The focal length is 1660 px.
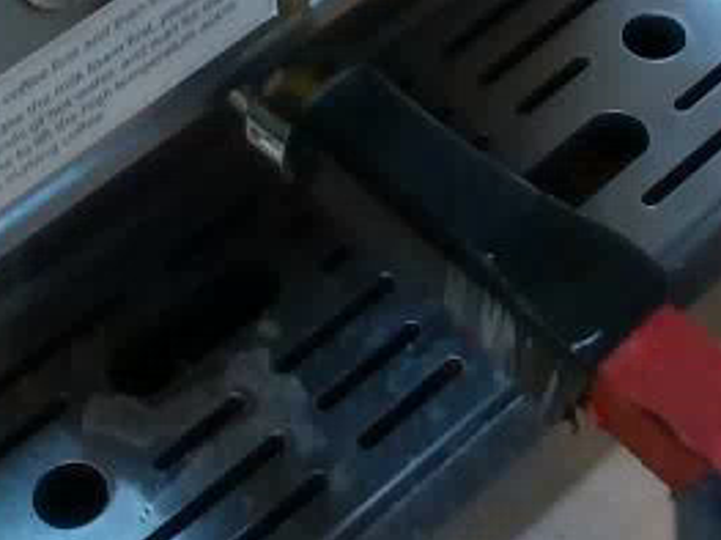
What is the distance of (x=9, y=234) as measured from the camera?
24.7 centimetres

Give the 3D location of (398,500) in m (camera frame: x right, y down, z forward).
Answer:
(0.009, 0.057, 0.414)

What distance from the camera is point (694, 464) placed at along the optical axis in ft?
0.88

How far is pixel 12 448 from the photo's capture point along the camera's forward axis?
0.42 metres

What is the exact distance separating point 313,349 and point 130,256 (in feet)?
0.19

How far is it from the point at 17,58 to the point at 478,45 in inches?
11.33

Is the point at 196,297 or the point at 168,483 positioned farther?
the point at 196,297

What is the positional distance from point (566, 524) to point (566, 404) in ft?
0.64

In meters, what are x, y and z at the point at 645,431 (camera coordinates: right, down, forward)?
(0.046, 0.026, 0.273)

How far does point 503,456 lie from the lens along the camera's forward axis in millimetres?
424

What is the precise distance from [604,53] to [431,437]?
5.50 inches

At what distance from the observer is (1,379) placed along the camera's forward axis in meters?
0.43

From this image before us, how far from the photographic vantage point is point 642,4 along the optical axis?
507 mm

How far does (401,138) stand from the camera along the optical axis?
11.69 inches

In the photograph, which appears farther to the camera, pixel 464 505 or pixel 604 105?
pixel 604 105

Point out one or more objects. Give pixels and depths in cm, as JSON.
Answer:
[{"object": "handle", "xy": [475, 223], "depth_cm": 28.6}]

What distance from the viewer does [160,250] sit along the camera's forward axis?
45.6cm

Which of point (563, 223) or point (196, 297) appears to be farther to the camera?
point (196, 297)
